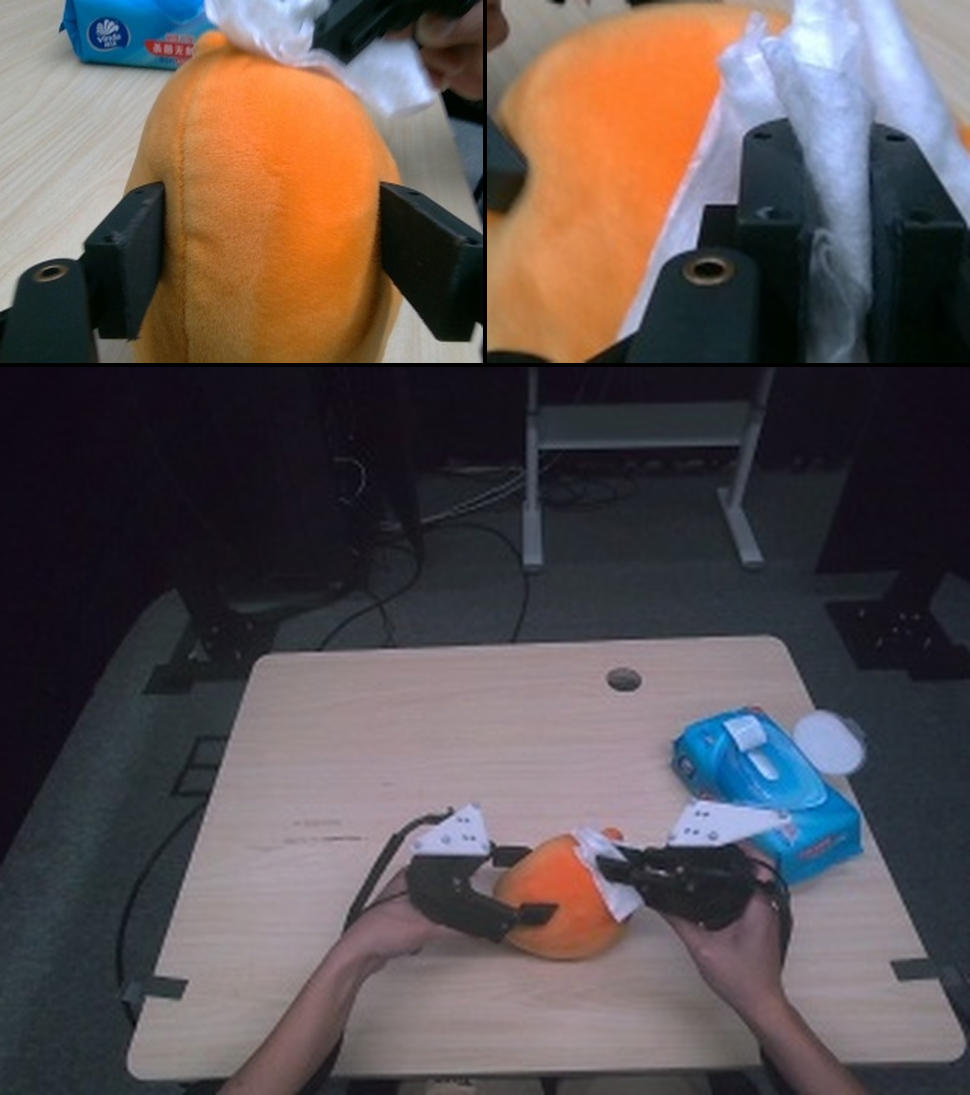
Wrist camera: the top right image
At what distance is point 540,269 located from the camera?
10.9 cm

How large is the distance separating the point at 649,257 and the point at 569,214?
28 mm

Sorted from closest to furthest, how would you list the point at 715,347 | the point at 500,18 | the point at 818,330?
the point at 715,347 → the point at 818,330 → the point at 500,18

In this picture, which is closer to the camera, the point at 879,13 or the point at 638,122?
the point at 638,122

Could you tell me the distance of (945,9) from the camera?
307mm

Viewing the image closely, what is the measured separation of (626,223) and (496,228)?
0.04 m

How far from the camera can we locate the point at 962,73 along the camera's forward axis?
275mm

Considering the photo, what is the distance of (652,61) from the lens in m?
0.13

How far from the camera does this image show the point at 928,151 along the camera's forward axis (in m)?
0.11

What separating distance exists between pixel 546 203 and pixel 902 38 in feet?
0.29

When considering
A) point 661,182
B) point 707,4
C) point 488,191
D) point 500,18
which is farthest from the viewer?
point 500,18

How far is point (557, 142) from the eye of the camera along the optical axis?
0.421 ft

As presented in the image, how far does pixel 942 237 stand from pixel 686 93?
65 millimetres

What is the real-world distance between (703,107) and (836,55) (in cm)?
2.8

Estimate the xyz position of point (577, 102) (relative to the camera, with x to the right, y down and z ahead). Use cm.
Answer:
(-3.0, -1.6, 12.4)

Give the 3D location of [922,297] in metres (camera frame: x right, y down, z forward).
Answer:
(0.024, 0.014, 0.076)

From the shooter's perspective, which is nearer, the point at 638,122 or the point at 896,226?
the point at 896,226

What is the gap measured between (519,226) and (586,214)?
0.02m

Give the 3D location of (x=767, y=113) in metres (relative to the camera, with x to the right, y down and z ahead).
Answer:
(0.007, -0.013, 0.116)

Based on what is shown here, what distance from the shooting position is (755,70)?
0.12m

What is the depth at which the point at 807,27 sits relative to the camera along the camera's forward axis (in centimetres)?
12.7

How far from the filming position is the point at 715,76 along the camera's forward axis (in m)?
0.13

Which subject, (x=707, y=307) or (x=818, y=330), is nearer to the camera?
(x=707, y=307)
